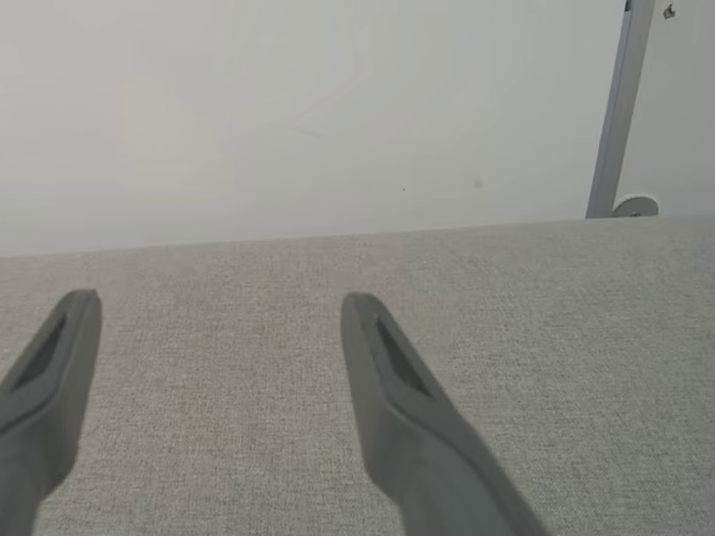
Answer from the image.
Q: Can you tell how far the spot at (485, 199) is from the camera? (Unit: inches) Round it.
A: Somewhere near 23 inches.
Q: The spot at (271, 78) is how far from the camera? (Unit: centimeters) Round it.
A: That's 49 centimeters.
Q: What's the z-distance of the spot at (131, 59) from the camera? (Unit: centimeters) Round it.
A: I'd estimate 45 centimeters.
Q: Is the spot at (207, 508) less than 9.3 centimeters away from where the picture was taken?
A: no
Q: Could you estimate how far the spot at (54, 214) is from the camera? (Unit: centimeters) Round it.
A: Maybe 51 centimeters.
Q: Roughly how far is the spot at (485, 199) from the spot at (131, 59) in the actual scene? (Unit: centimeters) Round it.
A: Roughly 33 centimeters.
